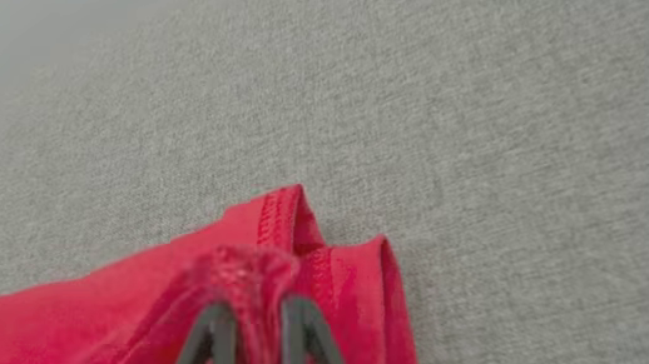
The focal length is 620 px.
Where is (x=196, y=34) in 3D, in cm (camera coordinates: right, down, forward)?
(-5.7, -6.4, 27.6)

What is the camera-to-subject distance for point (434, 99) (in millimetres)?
179

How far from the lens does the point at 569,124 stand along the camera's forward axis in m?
0.155

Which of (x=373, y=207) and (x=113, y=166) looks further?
(x=113, y=166)

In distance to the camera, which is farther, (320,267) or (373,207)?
(373,207)

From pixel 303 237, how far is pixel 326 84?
73 mm

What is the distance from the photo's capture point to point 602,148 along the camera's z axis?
14.7cm

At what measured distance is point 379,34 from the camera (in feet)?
0.694

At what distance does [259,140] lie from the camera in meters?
0.200

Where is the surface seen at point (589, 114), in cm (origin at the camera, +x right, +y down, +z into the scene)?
(6.1, -1.5, 15.5)

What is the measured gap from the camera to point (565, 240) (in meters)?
0.136

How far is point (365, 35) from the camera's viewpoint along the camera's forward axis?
0.214 meters

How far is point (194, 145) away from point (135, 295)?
82mm

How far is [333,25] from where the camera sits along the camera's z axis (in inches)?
8.94

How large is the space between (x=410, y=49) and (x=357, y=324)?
0.338 ft

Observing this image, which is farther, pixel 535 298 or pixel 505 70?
pixel 505 70

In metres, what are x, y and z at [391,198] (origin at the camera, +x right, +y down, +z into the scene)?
(0.017, 0.004, 0.161)

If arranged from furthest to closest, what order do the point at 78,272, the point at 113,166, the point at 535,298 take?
1. the point at 113,166
2. the point at 78,272
3. the point at 535,298

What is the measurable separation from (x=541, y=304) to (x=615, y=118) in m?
0.050

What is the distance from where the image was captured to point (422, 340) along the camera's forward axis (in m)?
0.133

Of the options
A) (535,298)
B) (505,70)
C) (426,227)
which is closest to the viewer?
(535,298)

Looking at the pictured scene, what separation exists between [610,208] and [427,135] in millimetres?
50

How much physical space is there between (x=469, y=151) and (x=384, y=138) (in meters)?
0.025
